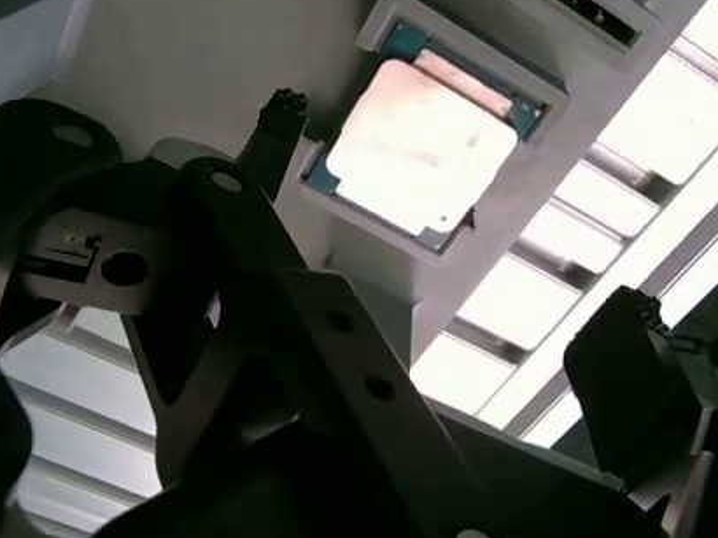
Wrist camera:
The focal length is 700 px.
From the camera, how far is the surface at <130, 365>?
Depth: 27.7 cm.
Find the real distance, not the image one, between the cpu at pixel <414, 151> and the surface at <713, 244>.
Around 11.0 cm.
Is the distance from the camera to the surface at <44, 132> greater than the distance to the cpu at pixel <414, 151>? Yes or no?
no
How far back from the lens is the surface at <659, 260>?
22.9 cm from the camera.
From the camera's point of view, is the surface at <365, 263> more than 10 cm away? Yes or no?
yes
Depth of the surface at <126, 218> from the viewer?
Roughly 9.9 cm from the viewpoint.
